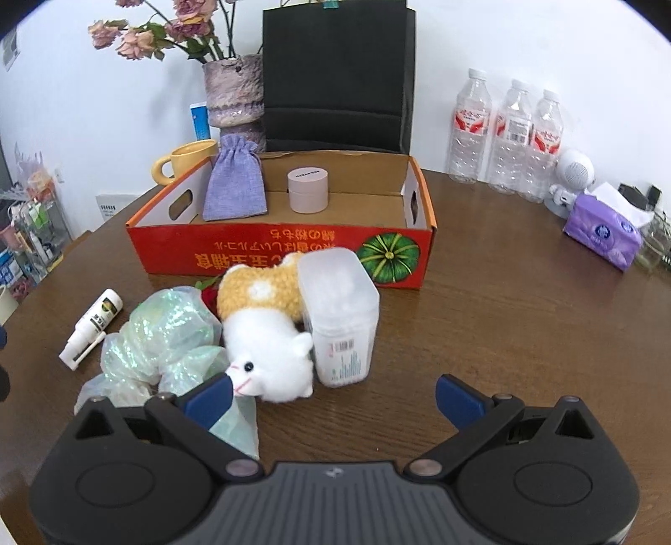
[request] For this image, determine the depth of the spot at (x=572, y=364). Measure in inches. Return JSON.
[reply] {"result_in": 9.3}
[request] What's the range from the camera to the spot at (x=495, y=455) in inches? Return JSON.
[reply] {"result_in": 2.2}
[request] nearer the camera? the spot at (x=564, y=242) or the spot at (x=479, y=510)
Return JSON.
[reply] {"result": "spot at (x=479, y=510)"}
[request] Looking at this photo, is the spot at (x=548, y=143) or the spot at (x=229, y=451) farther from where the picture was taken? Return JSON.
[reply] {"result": "spot at (x=548, y=143)"}
